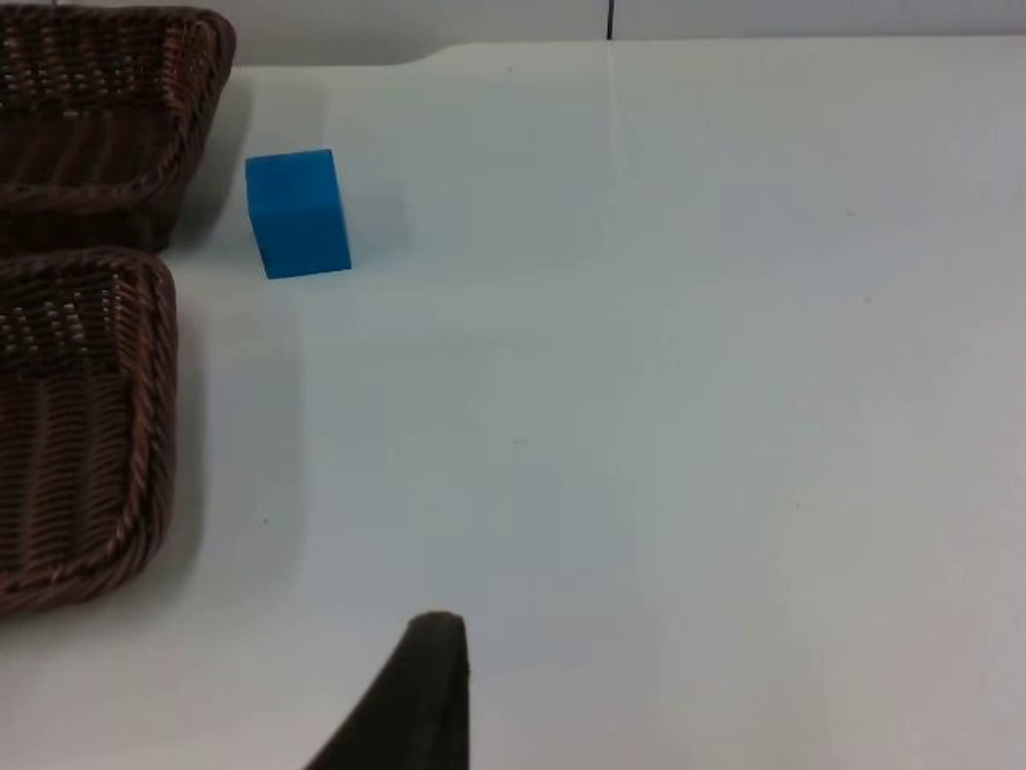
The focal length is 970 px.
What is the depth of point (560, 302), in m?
0.55
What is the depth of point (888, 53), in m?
0.71
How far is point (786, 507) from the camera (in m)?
0.46
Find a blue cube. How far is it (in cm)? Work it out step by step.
Location: (298, 214)
Edge pixels: (288, 154), (305, 275)
Size in the image = √((305 − 288)² + (275 − 154)²) = 122 px
True size ≈ 6.7 cm
Depth = focal length × true size ÷ size in the image = 970 × 6.7 ÷ 122 = 53.3 cm
